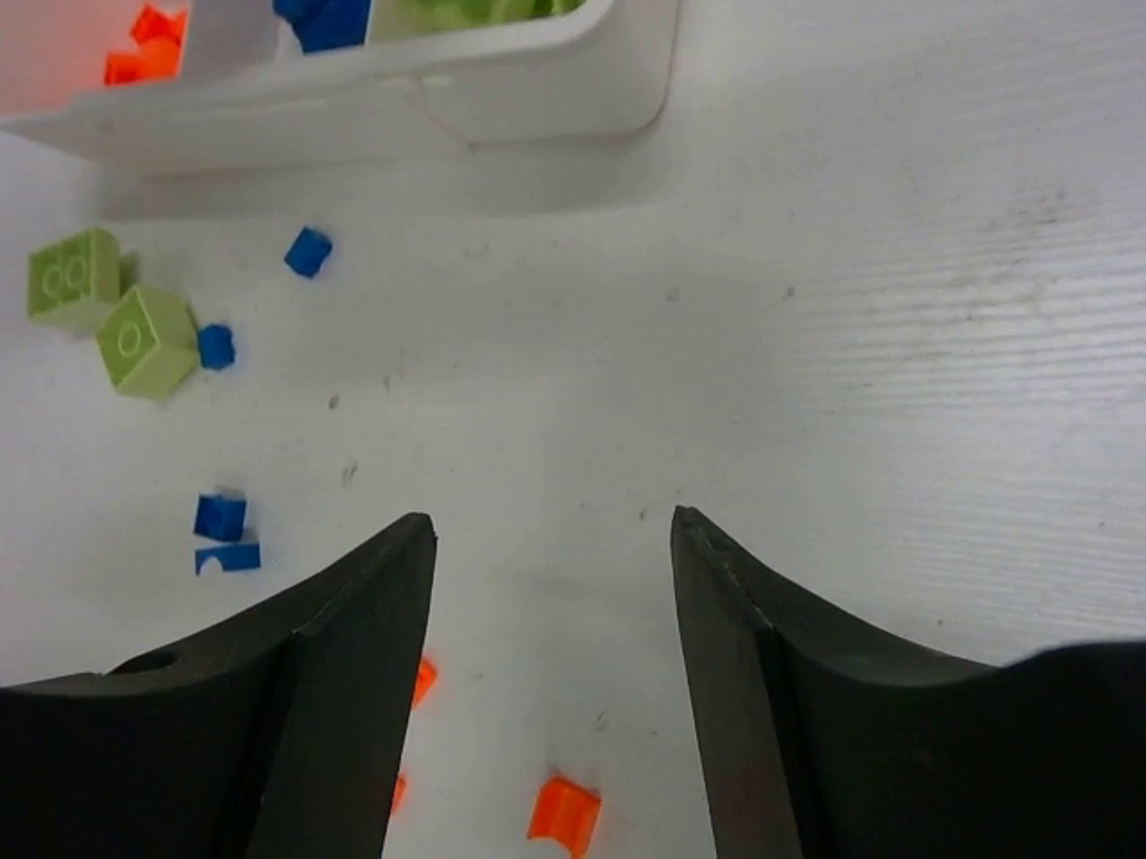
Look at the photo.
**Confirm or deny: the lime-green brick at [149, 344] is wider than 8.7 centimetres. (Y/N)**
N

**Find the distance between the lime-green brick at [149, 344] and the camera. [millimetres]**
~275 millimetres

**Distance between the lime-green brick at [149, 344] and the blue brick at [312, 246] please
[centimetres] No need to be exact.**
~8 centimetres

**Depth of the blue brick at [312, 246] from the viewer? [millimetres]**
~258 millimetres

